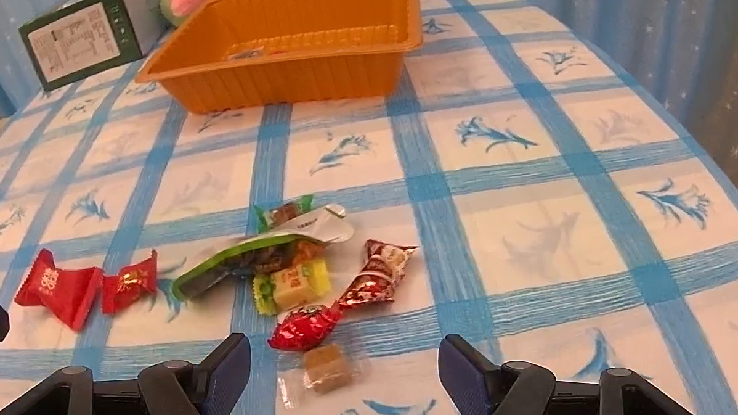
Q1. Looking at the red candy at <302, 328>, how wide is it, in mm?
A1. 21 millimeters.

